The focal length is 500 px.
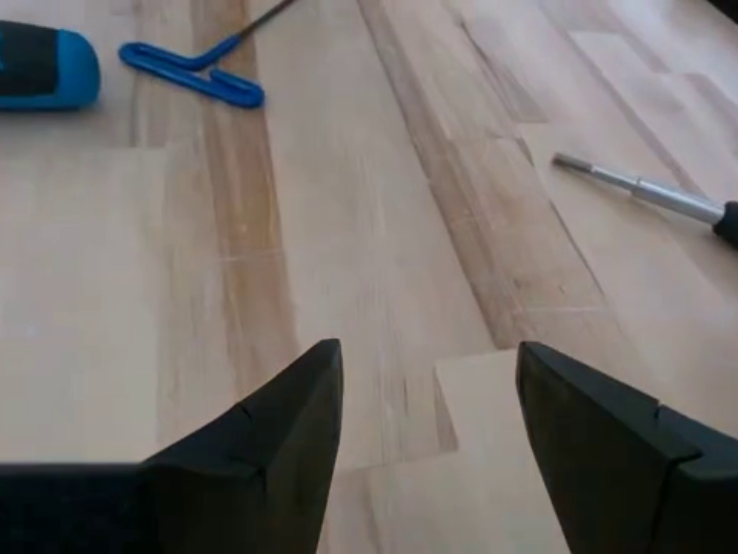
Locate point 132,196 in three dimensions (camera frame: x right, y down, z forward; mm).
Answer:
(-93, -32, 199)

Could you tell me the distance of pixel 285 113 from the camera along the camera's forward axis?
24.7cm

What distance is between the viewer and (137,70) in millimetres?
253

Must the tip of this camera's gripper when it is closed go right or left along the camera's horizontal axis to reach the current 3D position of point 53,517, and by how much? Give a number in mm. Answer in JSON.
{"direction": "left", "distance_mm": 37}

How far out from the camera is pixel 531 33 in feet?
1.131

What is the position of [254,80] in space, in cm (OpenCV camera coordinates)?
(-5.9, -10.2, 26.1)

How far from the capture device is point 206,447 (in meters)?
0.062

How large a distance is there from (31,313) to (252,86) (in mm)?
147

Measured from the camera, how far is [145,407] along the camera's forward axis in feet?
0.485

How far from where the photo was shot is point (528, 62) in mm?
318

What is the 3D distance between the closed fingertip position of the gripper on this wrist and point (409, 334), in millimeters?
67

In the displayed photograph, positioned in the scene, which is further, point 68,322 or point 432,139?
point 432,139

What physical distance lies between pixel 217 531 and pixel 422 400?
12.0cm

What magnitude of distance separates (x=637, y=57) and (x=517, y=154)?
0.176 metres

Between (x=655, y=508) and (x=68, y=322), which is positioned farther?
(x=68, y=322)

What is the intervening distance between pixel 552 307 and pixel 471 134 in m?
0.109

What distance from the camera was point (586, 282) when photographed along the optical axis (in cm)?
20.3

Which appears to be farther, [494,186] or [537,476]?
[494,186]

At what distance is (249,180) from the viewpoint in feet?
0.700

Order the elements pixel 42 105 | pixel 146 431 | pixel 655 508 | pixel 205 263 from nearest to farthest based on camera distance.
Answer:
pixel 655 508, pixel 146 431, pixel 205 263, pixel 42 105

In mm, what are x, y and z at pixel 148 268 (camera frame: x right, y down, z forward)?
(-78, -3, 179)

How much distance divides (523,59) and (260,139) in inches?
7.47

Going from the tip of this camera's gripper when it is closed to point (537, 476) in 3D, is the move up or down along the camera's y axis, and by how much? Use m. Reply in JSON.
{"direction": "down", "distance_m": 0.042}

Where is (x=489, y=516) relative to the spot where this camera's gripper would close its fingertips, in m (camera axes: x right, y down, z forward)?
(0.020, 0.050, 0.032)

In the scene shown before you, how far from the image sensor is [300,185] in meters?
0.217

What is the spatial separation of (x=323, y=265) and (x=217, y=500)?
14.7cm

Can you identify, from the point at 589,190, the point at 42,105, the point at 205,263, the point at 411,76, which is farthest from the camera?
the point at 411,76
